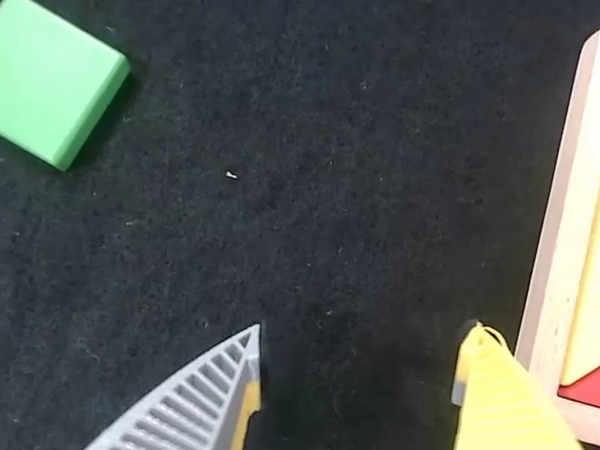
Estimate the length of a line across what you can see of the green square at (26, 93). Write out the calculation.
Real span ≈ 3.6 cm
Endpoints: (2, 136), (69, 22)
Span in pixels = sqrt((69 - 2)^2 + (136 - 22)^2) = 132 px
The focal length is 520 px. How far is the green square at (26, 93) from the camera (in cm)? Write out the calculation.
Distance from the camera = focal length * real span / span in pixels = 520 * 3.6 / 132 = 14.2 cm
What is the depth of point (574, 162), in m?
0.153
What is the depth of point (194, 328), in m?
0.145
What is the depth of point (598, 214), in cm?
15.4
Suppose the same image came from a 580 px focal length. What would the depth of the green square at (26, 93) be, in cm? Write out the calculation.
Distance from the camera = focal length * real span / span in pixels = 580 * 3.6 / 132 = 15.8 cm
